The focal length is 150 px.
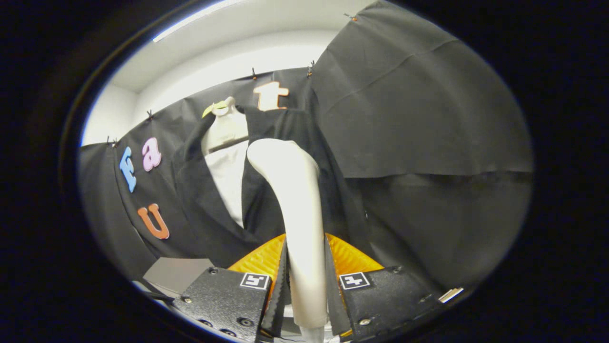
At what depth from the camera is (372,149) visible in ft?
1.709

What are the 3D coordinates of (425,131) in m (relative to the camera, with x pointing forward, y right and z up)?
(0.311, 0.319, 0.135)

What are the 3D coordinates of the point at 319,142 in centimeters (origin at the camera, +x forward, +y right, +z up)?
(33.0, 2.2, 8.2)

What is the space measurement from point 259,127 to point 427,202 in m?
0.534

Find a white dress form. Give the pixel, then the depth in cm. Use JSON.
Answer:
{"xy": [227, 157], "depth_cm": 29.9}

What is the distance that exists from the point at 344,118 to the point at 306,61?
71.8 cm

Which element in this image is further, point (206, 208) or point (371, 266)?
point (206, 208)

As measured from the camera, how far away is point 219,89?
67.7 centimetres

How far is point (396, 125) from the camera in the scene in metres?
0.397

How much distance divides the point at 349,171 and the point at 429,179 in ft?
1.167

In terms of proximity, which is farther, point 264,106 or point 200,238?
point 264,106

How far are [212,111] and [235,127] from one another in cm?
9.1

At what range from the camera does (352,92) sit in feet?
1.682

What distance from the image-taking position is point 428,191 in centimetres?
36.1

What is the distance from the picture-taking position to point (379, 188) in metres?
0.564

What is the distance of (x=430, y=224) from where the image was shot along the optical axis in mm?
372

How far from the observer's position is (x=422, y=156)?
346 millimetres

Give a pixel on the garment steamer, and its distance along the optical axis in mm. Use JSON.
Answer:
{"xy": [297, 209], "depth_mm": 123}

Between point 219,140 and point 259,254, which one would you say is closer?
point 259,254

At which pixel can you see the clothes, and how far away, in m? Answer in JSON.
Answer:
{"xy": [266, 190], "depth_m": 0.299}
